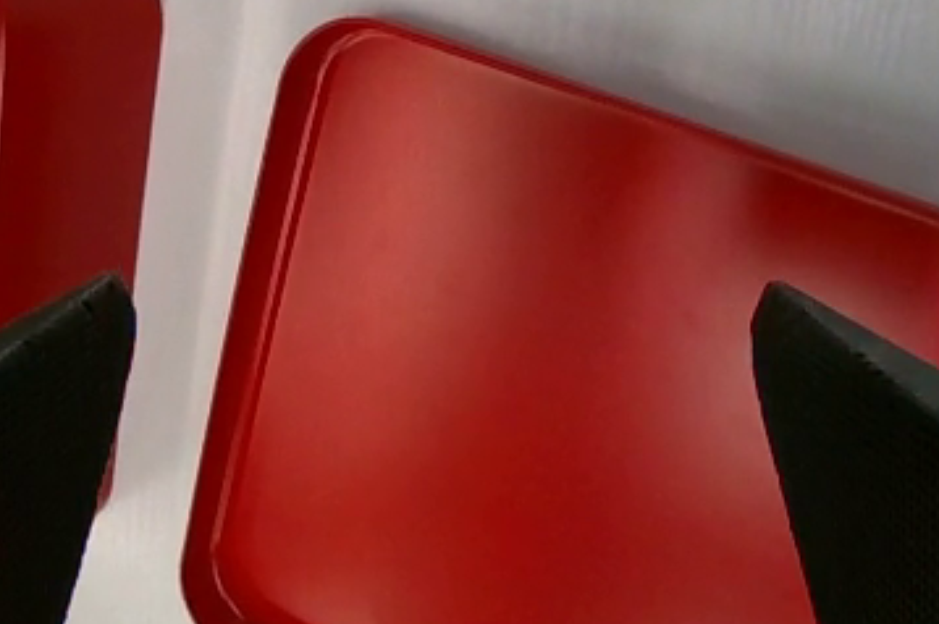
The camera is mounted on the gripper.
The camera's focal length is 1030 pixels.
Which side, left or right, should the arm veer to avoid clipping the red box at (14, 195)?
Answer:
right
Would rotating the camera to the right push the red box at (14, 195) further from the centre of view?
Answer:
yes
